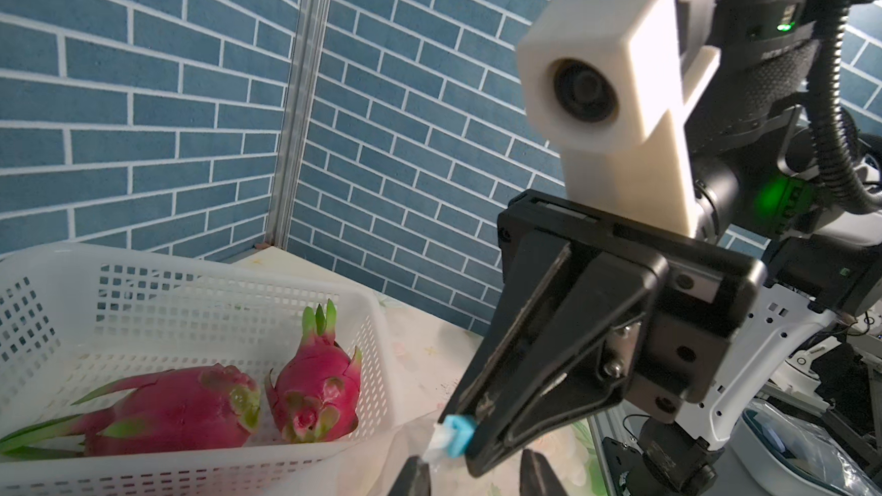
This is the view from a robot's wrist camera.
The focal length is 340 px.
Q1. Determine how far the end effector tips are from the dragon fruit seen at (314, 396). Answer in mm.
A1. 292 millimetres

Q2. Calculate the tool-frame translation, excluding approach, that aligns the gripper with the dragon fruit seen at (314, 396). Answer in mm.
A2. left by 156 millimetres, down by 169 millimetres

